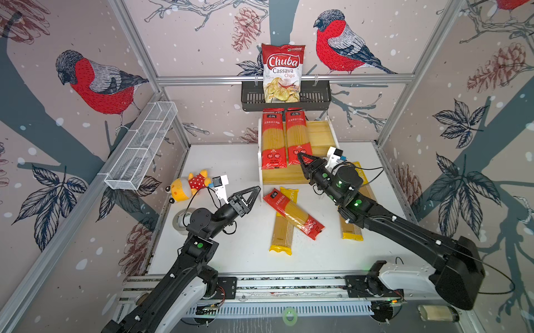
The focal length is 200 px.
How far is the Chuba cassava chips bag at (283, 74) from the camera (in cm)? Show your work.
True size: about 24.1 cm
Endpoints: (283, 44), (283, 103)
Apparent size = 103 - 44 = 59 px
Distance from the camera = focal length * true size / apparent size = 200 * 24.1 / 59 = 81.7 cm
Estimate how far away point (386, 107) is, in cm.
109.2
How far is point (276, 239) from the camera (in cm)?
84.9
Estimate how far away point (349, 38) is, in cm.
84.8
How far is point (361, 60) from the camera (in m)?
0.92
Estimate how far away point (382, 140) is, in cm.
122.9
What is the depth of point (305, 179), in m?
0.69
